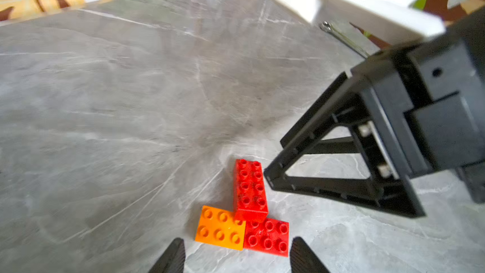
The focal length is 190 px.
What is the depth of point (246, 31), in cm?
36.8
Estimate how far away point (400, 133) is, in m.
0.084
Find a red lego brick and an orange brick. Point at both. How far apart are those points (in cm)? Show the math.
Red lego brick: at (251, 209), depth ~ 18.7 cm
Orange brick: at (220, 231), depth ~ 18.9 cm
Gap across the image ~ 3.6 cm
Depth gap = 18.9 - 18.7 = 0.2 cm
Distance = sqrt(gap across the image**2 + depth gap**2) = sqrt(3.6**2 + 0.2**2) = 3.6 cm
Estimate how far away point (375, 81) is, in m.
0.087
